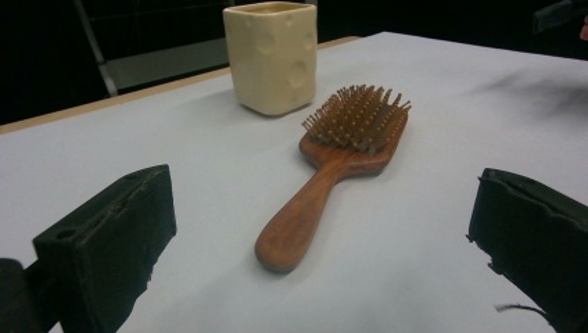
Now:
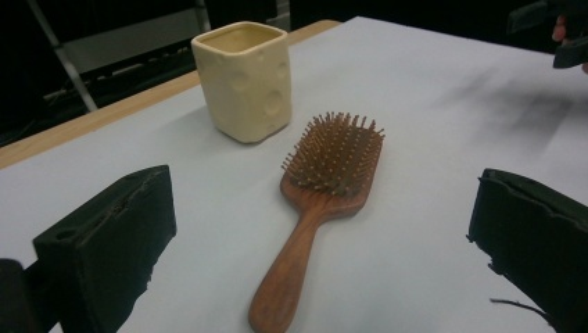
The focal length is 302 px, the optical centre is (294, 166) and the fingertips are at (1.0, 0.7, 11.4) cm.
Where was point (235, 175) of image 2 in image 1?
[254, 140]
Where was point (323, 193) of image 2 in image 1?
[344, 150]
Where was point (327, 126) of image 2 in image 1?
[351, 92]
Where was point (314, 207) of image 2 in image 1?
[333, 160]
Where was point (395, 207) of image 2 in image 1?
[421, 171]
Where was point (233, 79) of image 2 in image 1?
[260, 42]
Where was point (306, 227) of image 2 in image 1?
[324, 175]
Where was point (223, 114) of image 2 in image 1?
[247, 87]
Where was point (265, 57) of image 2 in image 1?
[293, 23]
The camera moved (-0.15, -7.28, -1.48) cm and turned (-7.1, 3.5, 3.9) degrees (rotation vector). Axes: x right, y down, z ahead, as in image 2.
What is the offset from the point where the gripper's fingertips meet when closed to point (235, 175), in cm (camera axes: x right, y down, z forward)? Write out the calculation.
Match in image 1: (254, 140)
Lens distortion: small
Without the rotation = (254, 140) rotated by (7.1, -3.5, -3.9) degrees = (231, 105)
Shift in y = 105 - 175 = -70 px
Pixels from centre = 105 - 166 = -61 px
Depth = (focal length × move down - pixels from centre × move ahead) / shift = (302 × (-7.28) - (-61) × (-1.48)) / (-70) = (-2198.56 - 90.28) / (-70) = -2288.84 / (-70) = 32.7 cm
Right of the camera = (x - centre x) × depth / focal length = (235 - 294) × 32.7 / 302 = -6.4 cm
Down from the camera = (y - centre y) × depth / focal length = (175 - 166) × 32.7 / 302 = 1.0 cm
Offset = (right, down, depth) - fingertips = (-6.4, 1.0, 32.7) - (1.0, 0.7, 11.4) = (-7.4, 0.3, 21.3) cm
Between the fingers? no
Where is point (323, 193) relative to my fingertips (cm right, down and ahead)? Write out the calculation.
Match in image 1: (344, 150)
Lens distortion: small
Without the rotation = (344, 150) rotated by (7.1, -3.5, -3.9) degrees = (323, 110)
Shift in y = 110 - 193 = -83 px
Pixels from centre = 110 - 166 = -56 px
Depth = (focal length × move down - pixels from centre × move ahead) / shift = (302 × (-7.28) - (-56) × (-1.48)) / (-83) = (-2198.56 - 82.88) / (-83) = -2281.44 / (-83) = 27.5 cm
Right of the camera = (x - centre x) × depth / focal length = (323 - 294) × 27.5 / 302 = 2.6 cm
Down from the camera = (y - centre y) × depth / focal length = (193 - 166) × 27.5 / 302 = 2.5 cm
Offset = (right, down, depth) - fingertips = (2.6, 2.5, 27.5) - (1.0, 0.7, 11.4) = (1.6, 1.8, 16.1) cm
Between the fingers? no
